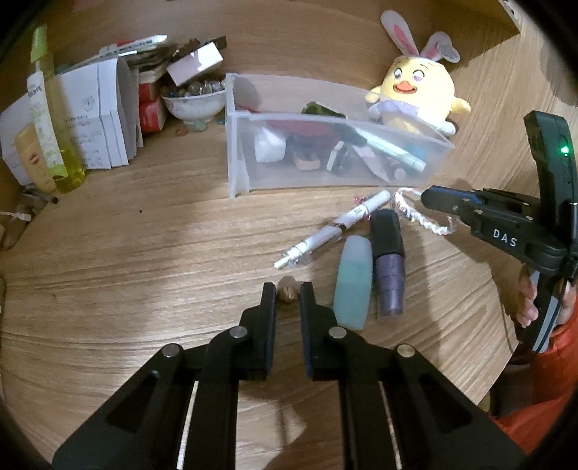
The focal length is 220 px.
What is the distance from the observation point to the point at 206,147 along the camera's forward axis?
0.786 ft

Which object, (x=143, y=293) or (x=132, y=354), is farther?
(x=143, y=293)

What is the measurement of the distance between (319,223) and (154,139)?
0.818 ft

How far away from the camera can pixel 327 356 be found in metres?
0.07

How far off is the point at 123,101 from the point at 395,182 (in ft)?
1.07

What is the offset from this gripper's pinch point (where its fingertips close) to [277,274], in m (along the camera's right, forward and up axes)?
(-0.007, 0.020, 0.007)

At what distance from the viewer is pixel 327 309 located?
0.10 meters

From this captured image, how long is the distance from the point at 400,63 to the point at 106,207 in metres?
0.50

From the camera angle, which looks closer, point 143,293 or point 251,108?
point 143,293

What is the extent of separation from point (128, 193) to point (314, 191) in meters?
0.19

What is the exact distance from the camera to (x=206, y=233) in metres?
0.16

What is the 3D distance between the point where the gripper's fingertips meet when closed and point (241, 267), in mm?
39

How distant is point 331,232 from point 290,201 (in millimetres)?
53

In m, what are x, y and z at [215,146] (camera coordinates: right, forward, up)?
(-0.088, 0.243, 0.105)

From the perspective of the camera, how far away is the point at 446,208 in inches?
6.30

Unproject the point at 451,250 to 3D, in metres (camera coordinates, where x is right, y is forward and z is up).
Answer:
(0.174, 0.191, -0.017)

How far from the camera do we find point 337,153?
18.4 cm

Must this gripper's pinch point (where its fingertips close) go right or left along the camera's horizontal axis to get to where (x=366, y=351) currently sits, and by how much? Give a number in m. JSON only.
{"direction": "right", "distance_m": 0.026}

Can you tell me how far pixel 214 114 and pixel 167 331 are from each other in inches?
11.24

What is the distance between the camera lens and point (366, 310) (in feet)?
0.42

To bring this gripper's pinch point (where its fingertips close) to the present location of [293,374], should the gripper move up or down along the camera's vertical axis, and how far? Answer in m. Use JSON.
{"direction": "down", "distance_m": 0.045}

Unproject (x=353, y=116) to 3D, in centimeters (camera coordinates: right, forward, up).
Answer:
(10.5, 31.4, 19.2)

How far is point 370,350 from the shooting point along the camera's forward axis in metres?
0.06

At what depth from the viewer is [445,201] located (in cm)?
16.1

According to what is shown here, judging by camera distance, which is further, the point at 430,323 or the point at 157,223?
the point at 157,223

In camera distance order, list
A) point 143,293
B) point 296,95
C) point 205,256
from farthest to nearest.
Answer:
point 296,95
point 205,256
point 143,293

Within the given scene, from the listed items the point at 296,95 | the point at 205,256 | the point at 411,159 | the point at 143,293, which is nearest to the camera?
the point at 143,293
